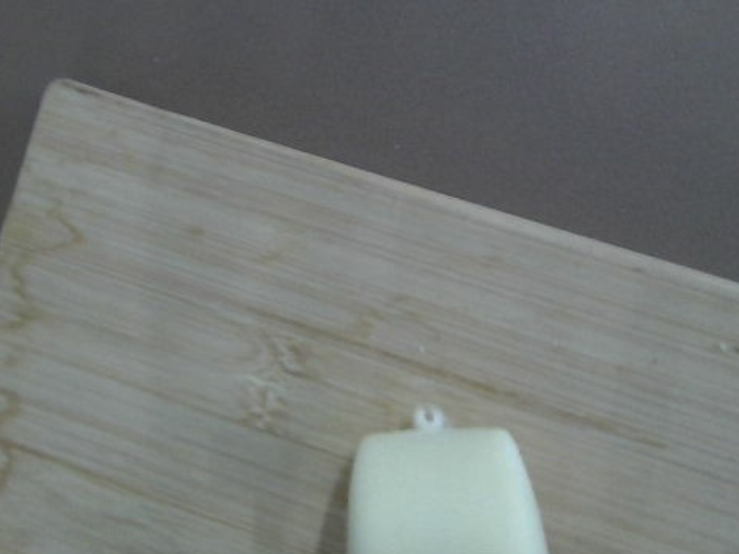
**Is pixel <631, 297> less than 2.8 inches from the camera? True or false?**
false

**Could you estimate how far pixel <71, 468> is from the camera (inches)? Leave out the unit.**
6.7

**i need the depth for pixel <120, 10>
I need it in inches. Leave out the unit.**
7.3

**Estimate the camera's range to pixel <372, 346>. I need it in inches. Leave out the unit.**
6.5

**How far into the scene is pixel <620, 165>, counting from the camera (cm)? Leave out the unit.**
17.7

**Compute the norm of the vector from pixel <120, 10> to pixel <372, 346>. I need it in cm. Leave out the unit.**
11.0

